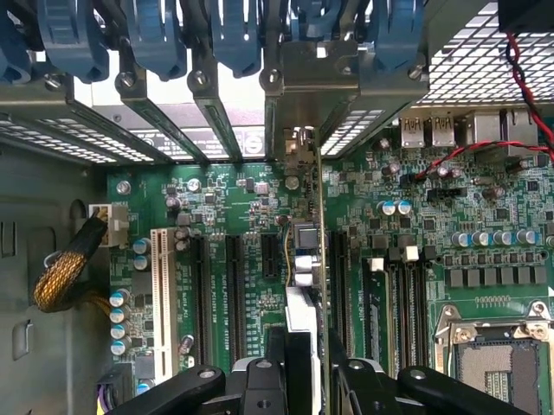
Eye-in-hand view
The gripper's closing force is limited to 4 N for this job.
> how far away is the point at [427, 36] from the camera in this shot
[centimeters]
9.5
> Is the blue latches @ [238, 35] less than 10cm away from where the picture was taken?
yep
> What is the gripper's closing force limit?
The closing force limit is 4 N.
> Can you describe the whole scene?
The view looks into an open metal computer case with a circuit board full of slots and small components. A black gripper reaches in from the bottom and holds an upright card near the middle. Blue plastic clips line the top, and cables run along the left and upper right.
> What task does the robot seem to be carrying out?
It seems to be inserting or removing an expansion card inside a computer case.
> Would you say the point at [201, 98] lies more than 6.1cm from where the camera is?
yep
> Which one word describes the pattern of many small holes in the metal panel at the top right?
Perforated
